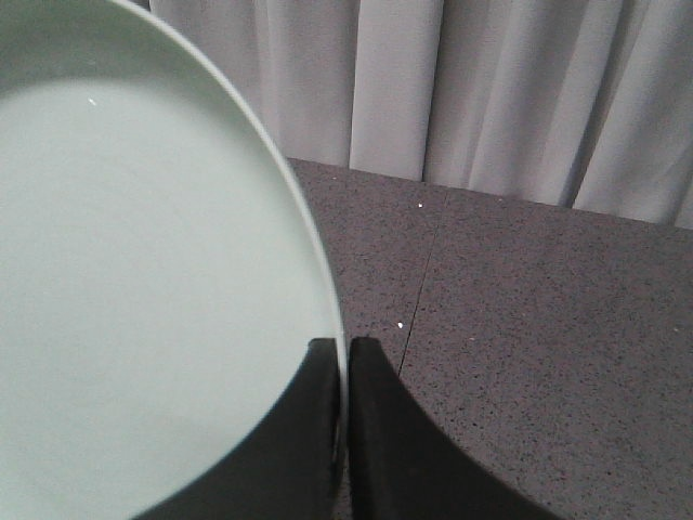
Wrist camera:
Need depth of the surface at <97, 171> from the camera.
5.8 in or so.
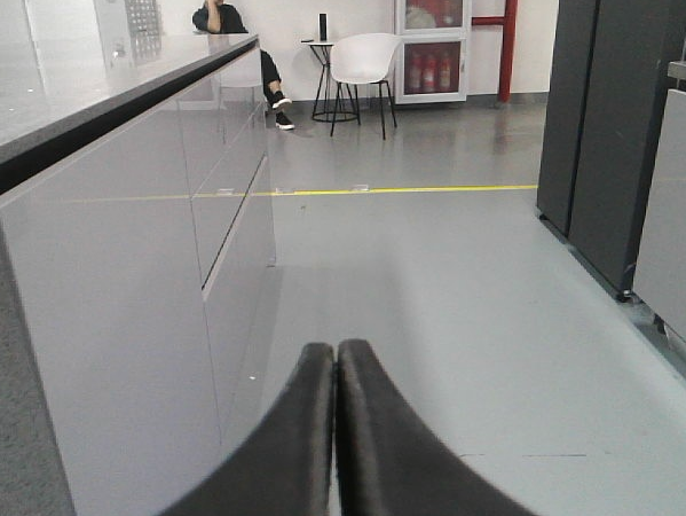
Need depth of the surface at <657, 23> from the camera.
66.1 in or so.
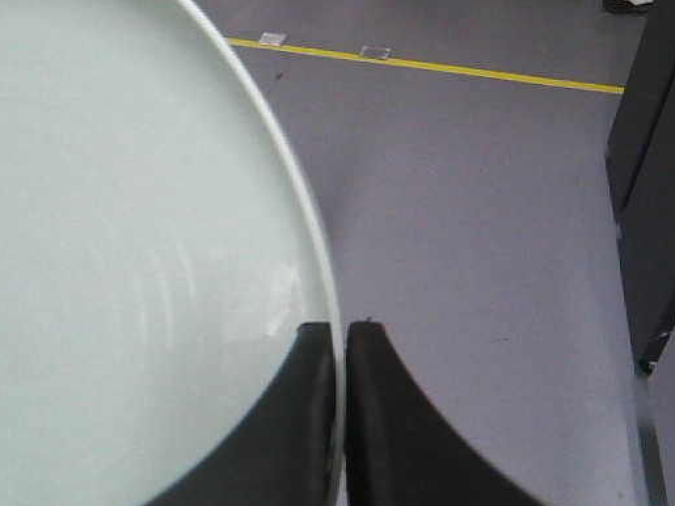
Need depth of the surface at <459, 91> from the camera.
92.1 in or so.
